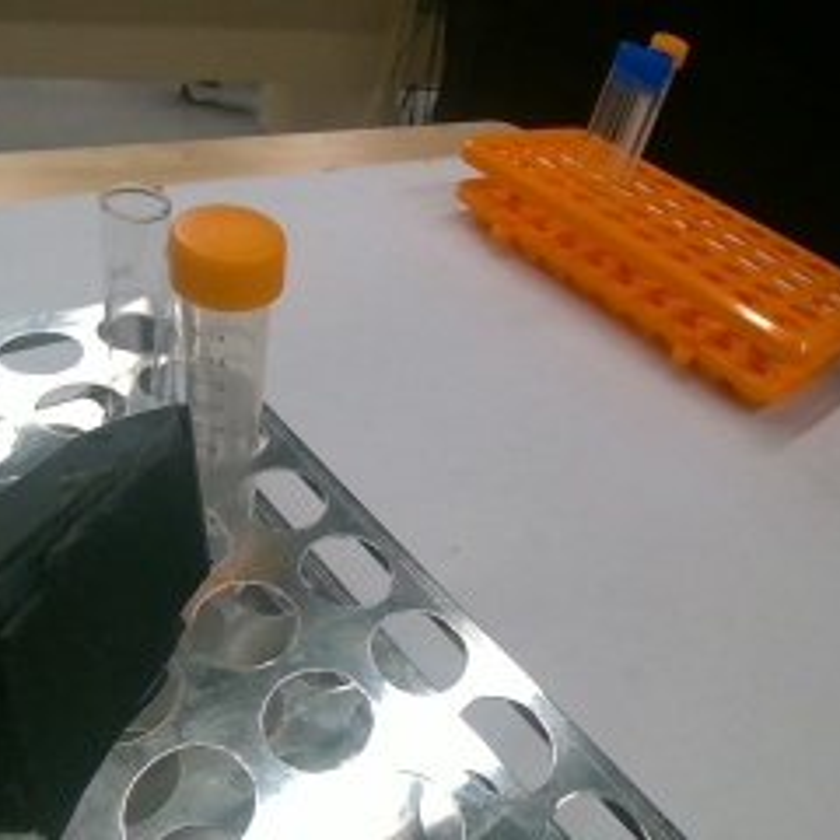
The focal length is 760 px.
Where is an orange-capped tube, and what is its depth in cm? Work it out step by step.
Pixel: (229, 250)
Opposite edges: (227, 204), (227, 554)
Span in pixels = 554 − 204 = 350 px
Physical span ≈ 6.9 cm
Distance = focal length × physical span / span in pixels = 760 × 6.9 / 350 = 15.0 cm
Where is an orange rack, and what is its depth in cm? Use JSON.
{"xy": [754, 313], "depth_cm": 36.9}
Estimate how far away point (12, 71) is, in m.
1.32
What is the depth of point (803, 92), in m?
1.09
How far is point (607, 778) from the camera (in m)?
0.14
